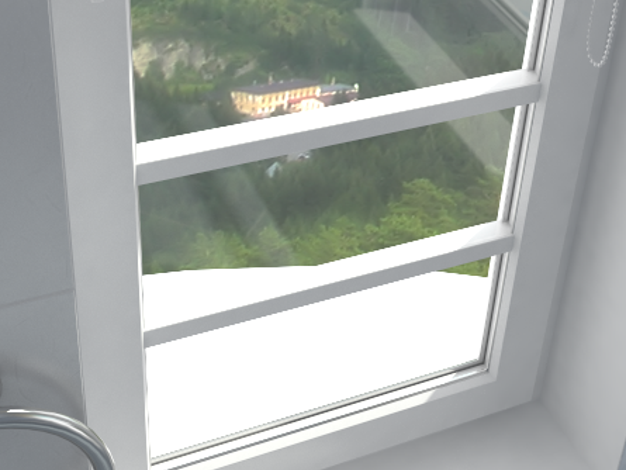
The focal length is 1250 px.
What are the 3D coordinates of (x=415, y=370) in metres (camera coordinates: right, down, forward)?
(0.15, 0.20, 1.85)

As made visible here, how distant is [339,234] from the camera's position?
161 centimetres

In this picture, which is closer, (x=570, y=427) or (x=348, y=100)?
(x=348, y=100)

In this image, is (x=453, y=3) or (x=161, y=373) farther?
(x=161, y=373)

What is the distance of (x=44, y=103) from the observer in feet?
3.53

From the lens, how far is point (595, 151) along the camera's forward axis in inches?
67.0

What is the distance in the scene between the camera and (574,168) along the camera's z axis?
169 centimetres

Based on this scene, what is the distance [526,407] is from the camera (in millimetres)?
2018

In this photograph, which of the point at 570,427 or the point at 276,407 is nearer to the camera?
the point at 276,407

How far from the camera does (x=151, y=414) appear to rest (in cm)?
168

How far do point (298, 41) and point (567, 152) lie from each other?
46cm

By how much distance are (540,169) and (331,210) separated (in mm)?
300

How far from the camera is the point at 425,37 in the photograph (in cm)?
146

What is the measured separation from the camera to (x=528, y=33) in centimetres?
152

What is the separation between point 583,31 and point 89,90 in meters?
0.62

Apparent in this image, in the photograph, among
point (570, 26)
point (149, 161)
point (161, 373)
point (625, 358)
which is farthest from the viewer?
point (625, 358)

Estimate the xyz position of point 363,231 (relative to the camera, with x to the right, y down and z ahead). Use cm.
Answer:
(7, 0, 162)

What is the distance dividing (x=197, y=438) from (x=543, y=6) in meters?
0.75

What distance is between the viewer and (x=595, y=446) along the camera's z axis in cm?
189

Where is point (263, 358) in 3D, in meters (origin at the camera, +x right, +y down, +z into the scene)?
(-0.06, 0.16, 1.70)

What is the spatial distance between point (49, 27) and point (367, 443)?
40.0 inches

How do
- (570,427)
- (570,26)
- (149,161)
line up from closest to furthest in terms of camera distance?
(149,161) < (570,26) < (570,427)

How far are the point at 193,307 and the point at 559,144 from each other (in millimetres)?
523
